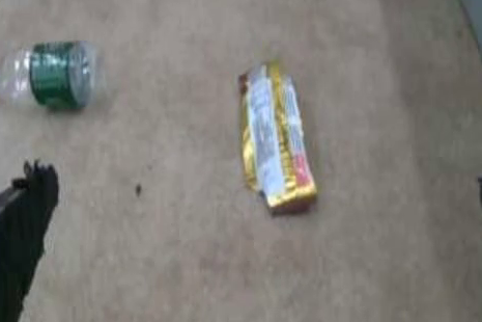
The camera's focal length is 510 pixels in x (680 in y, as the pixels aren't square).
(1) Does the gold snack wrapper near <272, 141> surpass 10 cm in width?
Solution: nope
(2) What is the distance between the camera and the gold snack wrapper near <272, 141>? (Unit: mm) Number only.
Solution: 563
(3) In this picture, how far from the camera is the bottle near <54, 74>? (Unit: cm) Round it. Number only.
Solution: 62
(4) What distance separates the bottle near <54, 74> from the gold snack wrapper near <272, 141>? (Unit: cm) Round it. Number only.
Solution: 27
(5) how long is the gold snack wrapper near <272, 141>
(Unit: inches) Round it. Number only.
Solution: 7
